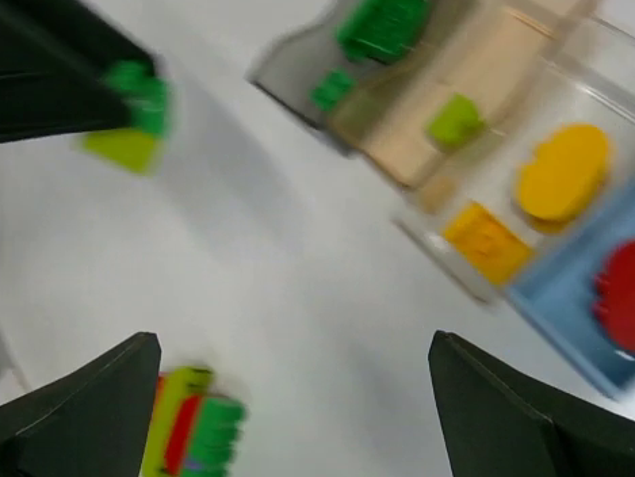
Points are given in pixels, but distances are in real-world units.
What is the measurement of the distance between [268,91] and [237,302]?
16.7cm

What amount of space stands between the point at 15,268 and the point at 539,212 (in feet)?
1.690

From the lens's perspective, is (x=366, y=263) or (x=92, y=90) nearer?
(x=92, y=90)

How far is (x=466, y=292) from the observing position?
358 millimetres

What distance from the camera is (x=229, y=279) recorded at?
1.442ft

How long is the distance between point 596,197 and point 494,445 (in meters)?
0.279

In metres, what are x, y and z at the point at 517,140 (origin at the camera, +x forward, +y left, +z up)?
(0.372, -0.137, 0.067)

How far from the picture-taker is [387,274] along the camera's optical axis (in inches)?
15.11

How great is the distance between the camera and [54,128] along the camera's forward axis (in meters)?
0.216

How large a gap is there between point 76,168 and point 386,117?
0.340 meters

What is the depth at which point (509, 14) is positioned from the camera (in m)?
0.399

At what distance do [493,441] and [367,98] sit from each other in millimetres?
305

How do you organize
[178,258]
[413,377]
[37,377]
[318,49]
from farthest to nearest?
[37,377] > [178,258] > [318,49] > [413,377]

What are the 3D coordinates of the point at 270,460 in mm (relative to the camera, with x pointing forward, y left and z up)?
(382, 35, -163)

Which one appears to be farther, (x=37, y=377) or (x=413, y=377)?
(x=37, y=377)

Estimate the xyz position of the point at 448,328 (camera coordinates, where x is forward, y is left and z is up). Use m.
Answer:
(0.356, -0.088, -0.061)

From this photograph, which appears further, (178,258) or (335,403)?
(178,258)

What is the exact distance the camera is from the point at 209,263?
45.2cm

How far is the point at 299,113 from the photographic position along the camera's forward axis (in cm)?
45.0

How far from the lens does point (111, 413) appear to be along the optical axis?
108 millimetres

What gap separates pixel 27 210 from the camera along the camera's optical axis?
1.881ft

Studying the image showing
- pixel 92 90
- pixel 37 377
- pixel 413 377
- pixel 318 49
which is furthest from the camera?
pixel 37 377

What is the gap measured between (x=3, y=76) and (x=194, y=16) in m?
0.375
